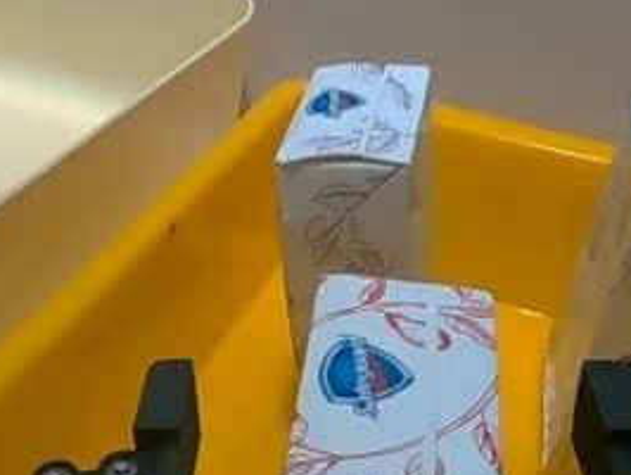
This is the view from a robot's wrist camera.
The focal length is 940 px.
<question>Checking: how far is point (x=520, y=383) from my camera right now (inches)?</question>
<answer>Approx. 12.3 in</answer>
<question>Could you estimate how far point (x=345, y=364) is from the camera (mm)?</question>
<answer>Approx. 165 mm</answer>
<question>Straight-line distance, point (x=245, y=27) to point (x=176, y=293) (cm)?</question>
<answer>Approx. 13.4 cm</answer>
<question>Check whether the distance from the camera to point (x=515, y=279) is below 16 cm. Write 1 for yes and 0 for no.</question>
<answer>0</answer>
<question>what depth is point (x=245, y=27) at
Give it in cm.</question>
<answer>Approx. 36.6 cm</answer>
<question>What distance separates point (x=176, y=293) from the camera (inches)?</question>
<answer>Approx. 10.9 in</answer>
